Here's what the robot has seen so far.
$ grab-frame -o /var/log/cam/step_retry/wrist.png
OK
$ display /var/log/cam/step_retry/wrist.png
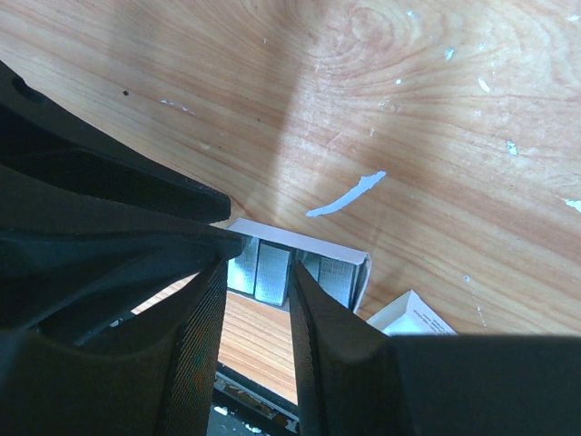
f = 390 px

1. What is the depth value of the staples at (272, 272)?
15.3 cm
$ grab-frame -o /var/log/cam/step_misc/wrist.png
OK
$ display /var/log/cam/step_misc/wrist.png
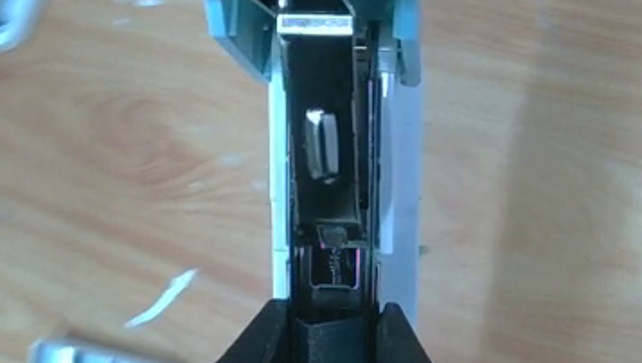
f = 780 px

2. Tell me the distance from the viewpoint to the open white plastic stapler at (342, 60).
12.1 cm
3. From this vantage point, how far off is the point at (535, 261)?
23.0 cm
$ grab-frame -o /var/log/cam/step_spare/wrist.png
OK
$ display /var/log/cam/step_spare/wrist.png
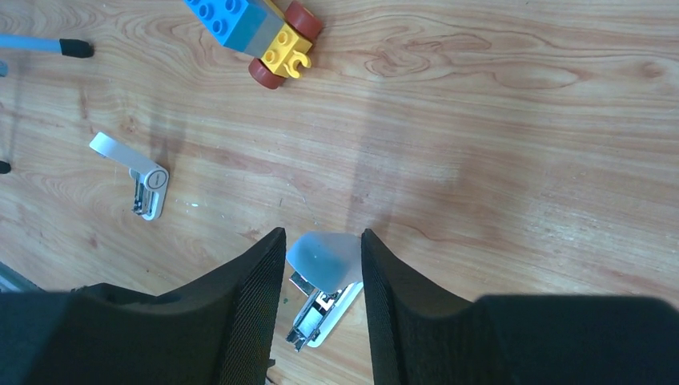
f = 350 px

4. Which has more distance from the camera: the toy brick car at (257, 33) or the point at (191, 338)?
The toy brick car at (257, 33)
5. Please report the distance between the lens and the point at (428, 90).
23.0 cm
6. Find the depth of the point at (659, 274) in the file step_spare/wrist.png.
18.6 cm
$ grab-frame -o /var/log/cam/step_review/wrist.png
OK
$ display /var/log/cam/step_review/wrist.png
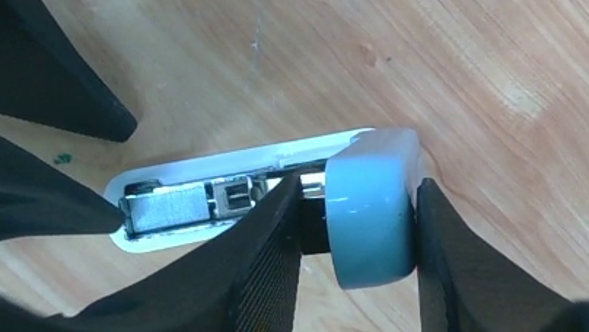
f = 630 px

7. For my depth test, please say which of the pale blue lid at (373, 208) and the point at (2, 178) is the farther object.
The point at (2, 178)
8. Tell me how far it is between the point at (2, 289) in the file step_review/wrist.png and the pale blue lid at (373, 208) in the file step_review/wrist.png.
16.8 cm
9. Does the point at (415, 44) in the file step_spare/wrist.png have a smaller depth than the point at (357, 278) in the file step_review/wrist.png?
No
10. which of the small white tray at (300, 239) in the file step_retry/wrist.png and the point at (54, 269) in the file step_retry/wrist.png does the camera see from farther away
The small white tray at (300, 239) in the file step_retry/wrist.png
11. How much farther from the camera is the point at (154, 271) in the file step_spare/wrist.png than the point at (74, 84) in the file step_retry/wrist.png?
21.7 cm
